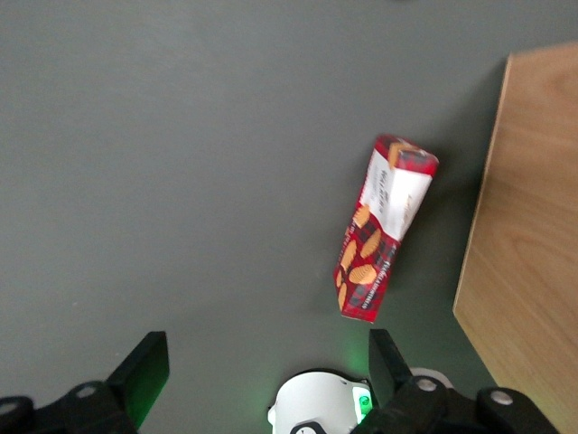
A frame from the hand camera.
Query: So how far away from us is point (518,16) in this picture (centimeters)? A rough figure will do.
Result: Looks like 39 cm.
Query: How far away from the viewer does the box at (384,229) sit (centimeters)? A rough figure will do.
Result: 38 cm from the camera.
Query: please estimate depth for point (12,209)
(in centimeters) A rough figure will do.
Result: Roughly 50 cm.
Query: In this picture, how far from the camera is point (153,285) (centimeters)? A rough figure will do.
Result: Looks like 53 cm.
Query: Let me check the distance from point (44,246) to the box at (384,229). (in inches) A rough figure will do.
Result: Approximately 19 in.
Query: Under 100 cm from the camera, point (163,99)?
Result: yes
